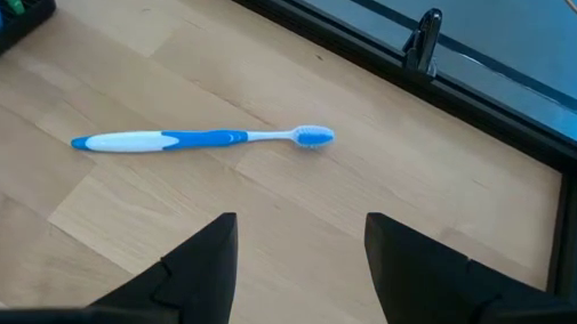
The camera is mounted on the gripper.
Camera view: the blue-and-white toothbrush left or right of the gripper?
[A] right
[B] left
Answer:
B
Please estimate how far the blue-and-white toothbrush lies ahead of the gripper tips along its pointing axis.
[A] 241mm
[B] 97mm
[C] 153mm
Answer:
C
